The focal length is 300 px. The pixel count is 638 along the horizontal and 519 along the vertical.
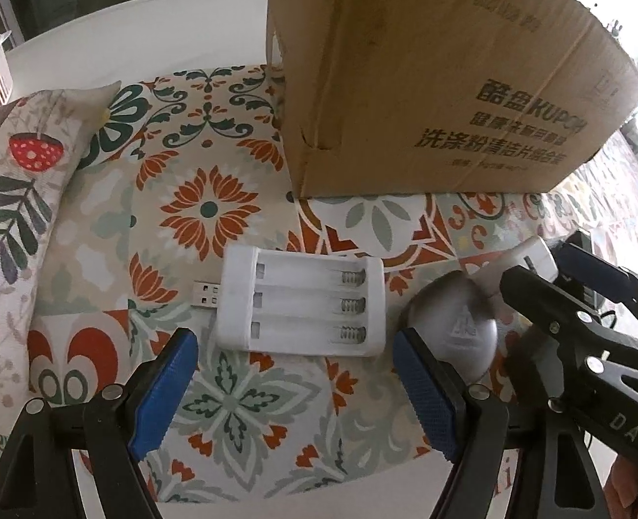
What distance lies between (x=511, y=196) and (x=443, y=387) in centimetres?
19.2

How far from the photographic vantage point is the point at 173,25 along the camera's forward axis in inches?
9.20

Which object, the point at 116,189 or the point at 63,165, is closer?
the point at 63,165

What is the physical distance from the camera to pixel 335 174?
0.141 meters

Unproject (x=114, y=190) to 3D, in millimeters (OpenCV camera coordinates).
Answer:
(-122, -42, 148)

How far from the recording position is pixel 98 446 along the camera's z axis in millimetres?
46

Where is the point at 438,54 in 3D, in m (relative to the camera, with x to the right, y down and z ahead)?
(0.042, -0.068, 0.079)

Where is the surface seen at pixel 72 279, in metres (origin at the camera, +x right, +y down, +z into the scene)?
(-0.134, 0.012, 0.124)

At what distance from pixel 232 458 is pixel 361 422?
62 millimetres

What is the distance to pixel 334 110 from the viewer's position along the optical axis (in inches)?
3.95

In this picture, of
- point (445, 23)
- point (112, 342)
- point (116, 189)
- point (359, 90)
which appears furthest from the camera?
point (116, 189)

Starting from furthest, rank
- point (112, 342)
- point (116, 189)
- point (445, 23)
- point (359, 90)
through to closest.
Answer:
1. point (116, 189)
2. point (112, 342)
3. point (359, 90)
4. point (445, 23)

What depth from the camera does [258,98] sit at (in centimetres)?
19.4

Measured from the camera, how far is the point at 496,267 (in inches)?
5.16

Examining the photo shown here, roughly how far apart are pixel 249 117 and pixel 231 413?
17.9 centimetres

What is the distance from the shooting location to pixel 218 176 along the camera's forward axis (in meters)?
0.162

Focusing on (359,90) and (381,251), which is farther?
(381,251)

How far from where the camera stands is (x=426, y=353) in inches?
3.71

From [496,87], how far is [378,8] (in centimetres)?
6.5

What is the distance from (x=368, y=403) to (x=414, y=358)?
0.050 meters

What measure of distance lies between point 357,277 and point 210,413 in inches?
3.69

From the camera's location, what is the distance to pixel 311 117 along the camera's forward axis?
106 mm

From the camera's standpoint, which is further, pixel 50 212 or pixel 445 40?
pixel 50 212
